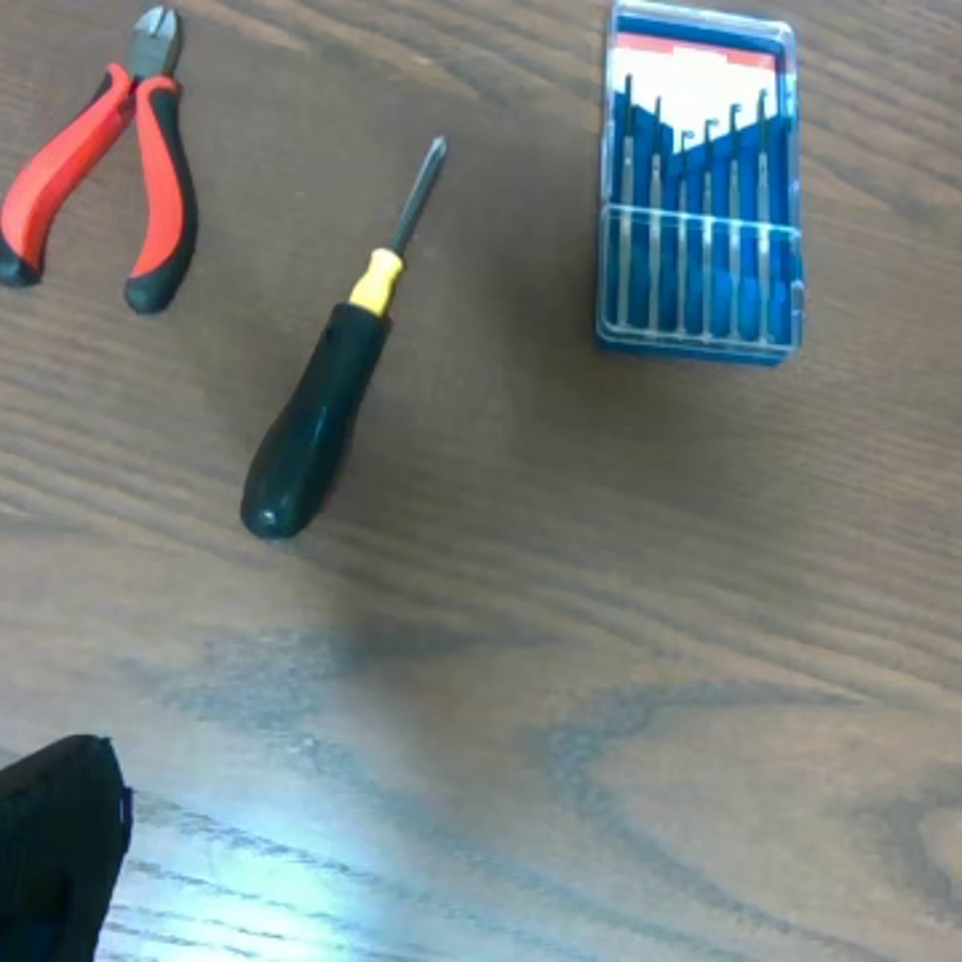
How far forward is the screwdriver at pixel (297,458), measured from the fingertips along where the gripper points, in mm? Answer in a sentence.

Depth-wise, along the approach, the screwdriver at pixel (297,458) lies in front of the fingers by 165 millimetres.

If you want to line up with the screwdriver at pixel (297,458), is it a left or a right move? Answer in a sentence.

With respect to the fingers, the screwdriver at pixel (297,458) is located on the left.

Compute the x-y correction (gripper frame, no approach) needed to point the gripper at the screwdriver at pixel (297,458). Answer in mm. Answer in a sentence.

Aligning the claw with the screwdriver at pixel (297,458) in gripper coordinates takes 76 millimetres to the left and 35 millimetres down.

